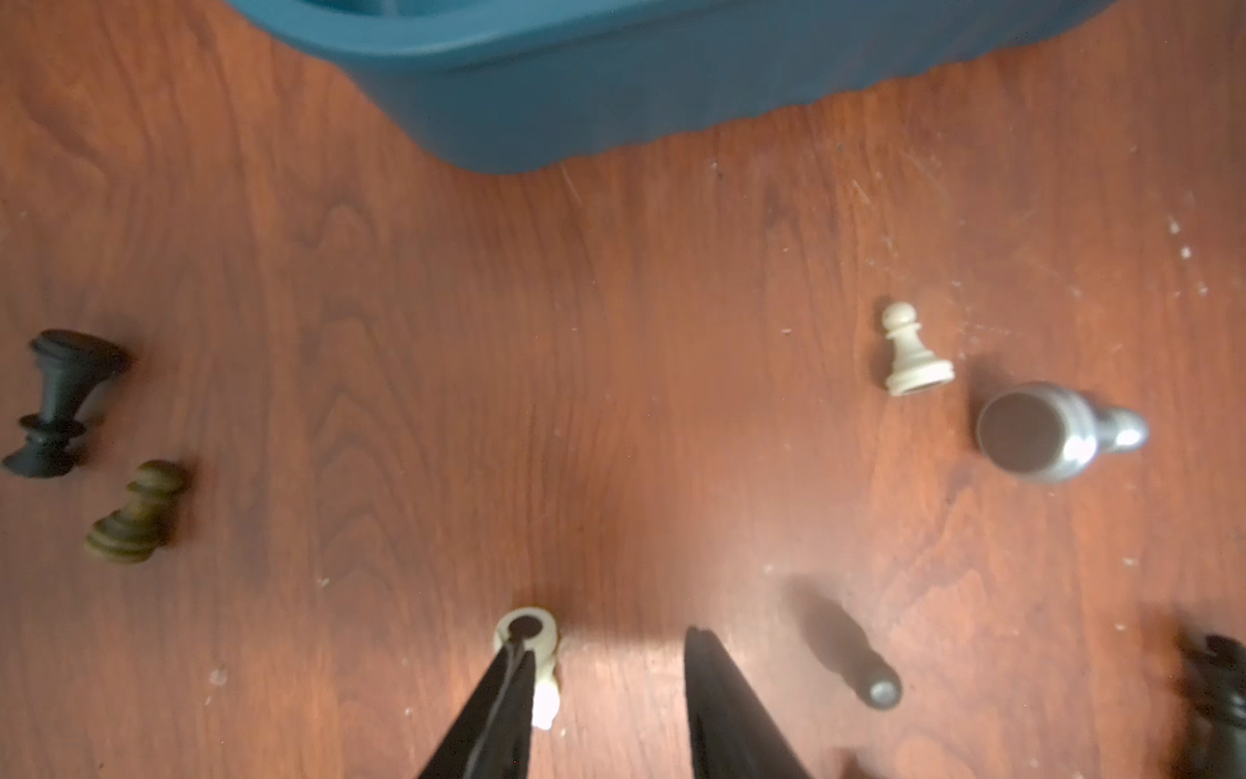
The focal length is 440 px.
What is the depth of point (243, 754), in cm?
14.3
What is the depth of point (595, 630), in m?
0.143
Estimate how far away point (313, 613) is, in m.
0.142
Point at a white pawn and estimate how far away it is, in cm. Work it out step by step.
Position in the image: (919, 371)
Edges: (897, 302), (923, 389)
Span in pixels = √((923 − 897)² + (389 − 302)²) = 91 px
Physical span ≈ 2.6 cm
Depth = focal length × physical span / span in pixels = 440 × 2.6 / 91 = 12.6 cm
